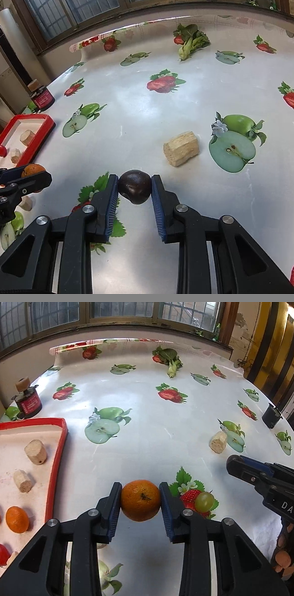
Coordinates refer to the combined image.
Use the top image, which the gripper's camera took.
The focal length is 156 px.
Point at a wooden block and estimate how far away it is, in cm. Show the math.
Position in the image: (182, 147)
Edge pixels: (175, 136), (188, 160)
Size in pixels = √((188 - 175)² + (160 - 136)²) = 27 px
Real size ≈ 2.9 cm
Distance = focal length × real size / size in pixels = 156 × 2.9 / 27 = 16.8 cm
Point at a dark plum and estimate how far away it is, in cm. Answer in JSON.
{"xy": [135, 186], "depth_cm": 11.3}
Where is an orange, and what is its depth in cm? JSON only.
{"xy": [33, 169], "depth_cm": 15.6}
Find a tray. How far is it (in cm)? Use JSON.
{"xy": [42, 131], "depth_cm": 27.5}
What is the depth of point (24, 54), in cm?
133.0
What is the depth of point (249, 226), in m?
0.099
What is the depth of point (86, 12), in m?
1.208
